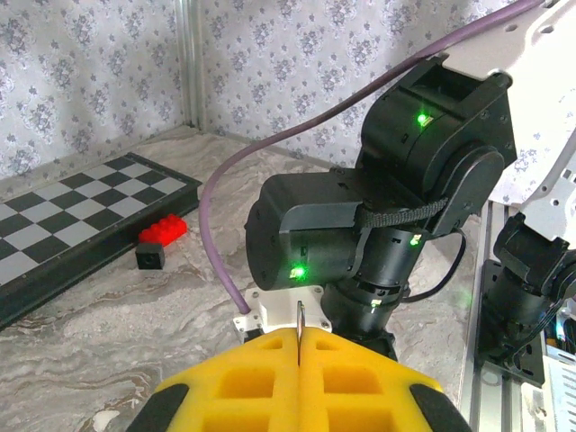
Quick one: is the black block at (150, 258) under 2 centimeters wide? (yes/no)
No
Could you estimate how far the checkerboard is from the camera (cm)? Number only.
47.6
